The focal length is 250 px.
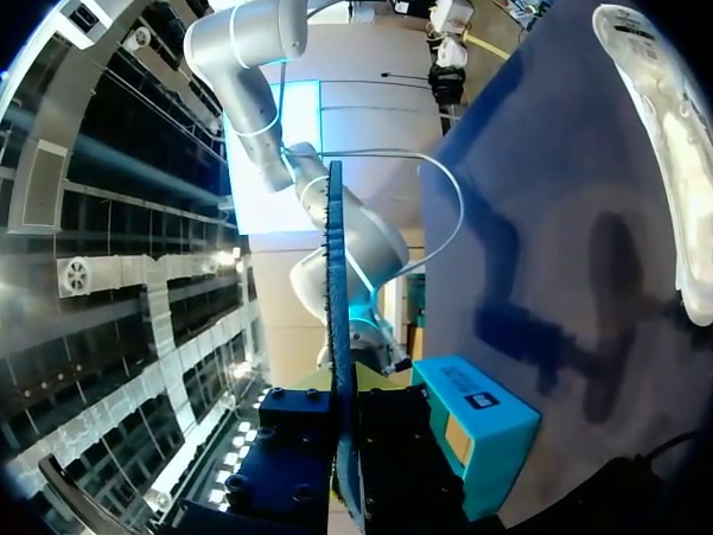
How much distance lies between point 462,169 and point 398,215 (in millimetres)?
1526

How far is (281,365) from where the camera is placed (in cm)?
249.6

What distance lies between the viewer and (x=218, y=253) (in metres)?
5.330

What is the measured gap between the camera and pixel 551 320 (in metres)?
0.304

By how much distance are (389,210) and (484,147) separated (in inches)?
64.58

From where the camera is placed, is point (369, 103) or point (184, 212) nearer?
point (369, 103)

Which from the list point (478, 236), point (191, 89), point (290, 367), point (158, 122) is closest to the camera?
point (478, 236)

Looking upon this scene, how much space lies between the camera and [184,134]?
12.246 feet

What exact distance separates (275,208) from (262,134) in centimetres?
130.4

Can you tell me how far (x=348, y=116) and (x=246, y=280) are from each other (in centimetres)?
507.3

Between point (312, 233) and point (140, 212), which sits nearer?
point (312, 233)

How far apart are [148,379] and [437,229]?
181.09 inches

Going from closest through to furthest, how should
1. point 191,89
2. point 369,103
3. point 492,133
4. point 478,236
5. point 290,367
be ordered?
point 492,133 → point 478,236 → point 369,103 → point 290,367 → point 191,89

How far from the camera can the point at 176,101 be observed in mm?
3225

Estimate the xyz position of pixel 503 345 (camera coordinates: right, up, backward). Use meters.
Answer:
(0.302, -0.159, -0.432)

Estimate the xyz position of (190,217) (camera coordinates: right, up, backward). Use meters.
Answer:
(-3.432, 1.043, -4.314)

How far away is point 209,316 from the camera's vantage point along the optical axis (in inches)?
192.79

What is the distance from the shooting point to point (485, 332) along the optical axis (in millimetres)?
509

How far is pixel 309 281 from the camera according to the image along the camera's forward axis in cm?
36.6

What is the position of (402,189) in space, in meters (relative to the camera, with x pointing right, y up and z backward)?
(0.400, 0.669, -2.056)

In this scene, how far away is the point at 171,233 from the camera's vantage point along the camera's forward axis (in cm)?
379.3

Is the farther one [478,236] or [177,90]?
[177,90]

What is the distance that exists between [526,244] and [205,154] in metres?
6.088
